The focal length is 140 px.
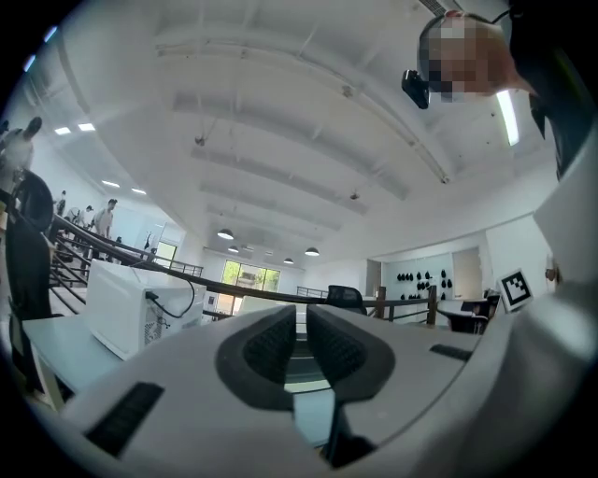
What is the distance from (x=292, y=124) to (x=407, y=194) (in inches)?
128.47

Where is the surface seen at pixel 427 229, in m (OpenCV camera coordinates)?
(2.944, -0.192, 2.592)

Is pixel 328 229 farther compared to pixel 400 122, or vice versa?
pixel 328 229

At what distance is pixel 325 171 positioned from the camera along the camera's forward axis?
10.126 feet

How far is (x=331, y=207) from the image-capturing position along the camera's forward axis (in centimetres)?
429.1

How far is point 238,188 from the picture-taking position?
12.953 feet

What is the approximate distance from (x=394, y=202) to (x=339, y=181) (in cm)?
174.7

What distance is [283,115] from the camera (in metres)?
1.953

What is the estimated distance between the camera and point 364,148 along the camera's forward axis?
2320mm

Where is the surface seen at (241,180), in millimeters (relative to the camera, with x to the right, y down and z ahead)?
(-1636, -1608, 3655)

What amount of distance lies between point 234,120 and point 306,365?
3123 mm

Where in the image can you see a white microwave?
(132, 300)

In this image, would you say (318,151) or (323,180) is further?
(323,180)

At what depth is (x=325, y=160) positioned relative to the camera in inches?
109.31

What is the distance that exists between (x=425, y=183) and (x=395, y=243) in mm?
1677

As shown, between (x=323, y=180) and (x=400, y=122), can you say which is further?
(x=323, y=180)

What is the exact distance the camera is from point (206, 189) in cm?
388.5

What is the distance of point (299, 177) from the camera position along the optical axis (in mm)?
3487
